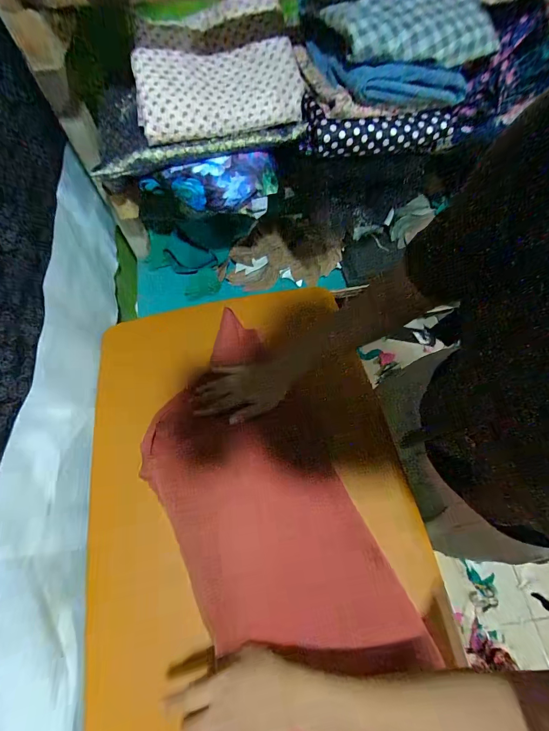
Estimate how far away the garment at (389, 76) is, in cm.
49.7
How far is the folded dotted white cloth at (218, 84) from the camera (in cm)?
49.8
